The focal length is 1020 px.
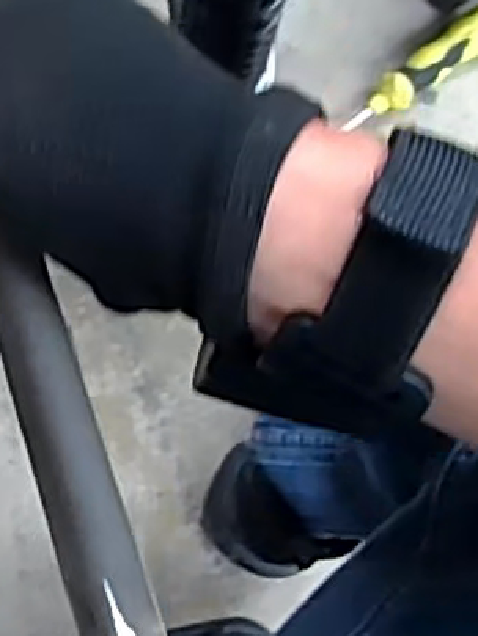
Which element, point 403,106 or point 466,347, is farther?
point 403,106

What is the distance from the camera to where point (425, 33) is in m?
0.735

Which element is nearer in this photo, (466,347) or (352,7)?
(466,347)

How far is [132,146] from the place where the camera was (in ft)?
0.644

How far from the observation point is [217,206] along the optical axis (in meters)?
0.201

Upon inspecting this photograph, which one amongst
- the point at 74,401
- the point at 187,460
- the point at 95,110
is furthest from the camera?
the point at 187,460

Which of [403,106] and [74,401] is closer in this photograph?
[74,401]

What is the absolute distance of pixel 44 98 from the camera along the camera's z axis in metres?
0.199

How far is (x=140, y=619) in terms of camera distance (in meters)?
0.211

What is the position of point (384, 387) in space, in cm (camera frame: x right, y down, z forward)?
(3.0, 1.4, 21.8)

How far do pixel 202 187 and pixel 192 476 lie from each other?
20.51 inches

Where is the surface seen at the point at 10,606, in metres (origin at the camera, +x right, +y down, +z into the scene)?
(-0.151, 0.191, 0.673)

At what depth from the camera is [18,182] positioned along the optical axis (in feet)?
0.688

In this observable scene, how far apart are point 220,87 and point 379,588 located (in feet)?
0.758

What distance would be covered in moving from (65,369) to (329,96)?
1.798 feet

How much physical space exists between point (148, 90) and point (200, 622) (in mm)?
583

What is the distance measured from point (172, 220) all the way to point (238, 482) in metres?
0.467

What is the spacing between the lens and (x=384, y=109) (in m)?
0.713

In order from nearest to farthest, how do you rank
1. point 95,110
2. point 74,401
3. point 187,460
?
point 95,110
point 74,401
point 187,460

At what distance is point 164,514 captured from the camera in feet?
2.297

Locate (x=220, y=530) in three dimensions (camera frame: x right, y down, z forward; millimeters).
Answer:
(-12, 140, 679)

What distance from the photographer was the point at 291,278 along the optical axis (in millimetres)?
214
